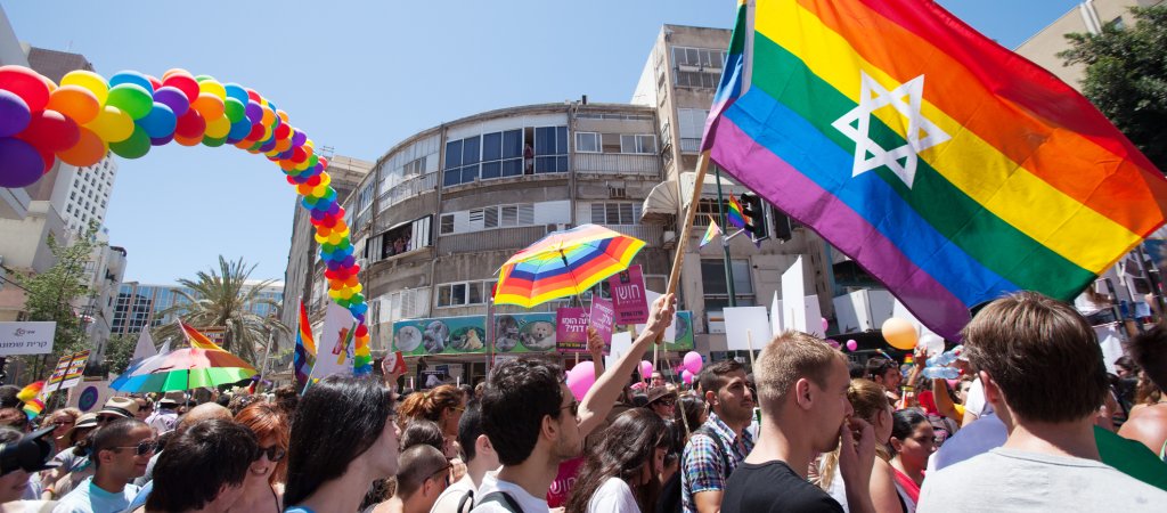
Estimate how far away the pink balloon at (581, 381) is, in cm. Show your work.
Opposite edges: (581, 362), (581, 401)
Actual size ≈ 37.3 cm
Size in pixels = 401 - 362 = 39 px
Focal length ≈ 560 px
Distance from the camera = focal length * actual size / size in pixels = 560 * 37.3 / 39 = 535.6 cm
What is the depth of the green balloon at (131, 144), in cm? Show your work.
Opposite edges: (114, 154), (145, 131)
Actual size ≈ 30.1 cm
Size in pixels = sqrt((145 - 114)^2 + (154 - 131)^2) = 39 px
Distance from the camera = focal length * actual size / size in pixels = 560 * 30.1 / 39 = 432.2 cm
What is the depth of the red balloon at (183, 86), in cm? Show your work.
Opposite edges: (166, 73), (199, 94)
Actual size ≈ 34.6 cm
Size in pixels = sqrt((199 - 166)^2 + (94 - 73)^2) = 39 px
Distance from the camera = focal length * actual size / size in pixels = 560 * 34.6 / 39 = 496.8 cm
